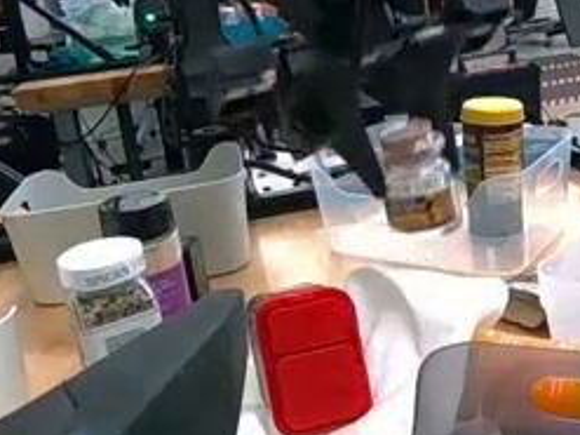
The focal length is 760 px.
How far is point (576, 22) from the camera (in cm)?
489.5
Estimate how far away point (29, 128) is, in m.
2.173
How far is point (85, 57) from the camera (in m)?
2.286
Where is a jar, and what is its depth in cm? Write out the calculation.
Position in the image: (99, 266)
Opposite edges: (68, 309), (149, 285)
Apparent size = √((149 − 68)² + (309 − 285)²) = 84 px
Real size ≈ 4.2 cm
Depth = focal length × real size / apparent size = 760 × 4.2 / 84 = 38.0 cm
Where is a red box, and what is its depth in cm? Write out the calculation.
Position in the image: (308, 344)
Opposite edges: (297, 291), (324, 432)
Apparent size = √((324 − 297)² + (432 − 291)²) = 144 px
Real size ≈ 6.8 cm
Depth = focal length × real size / apparent size = 760 × 6.8 / 144 = 35.9 cm
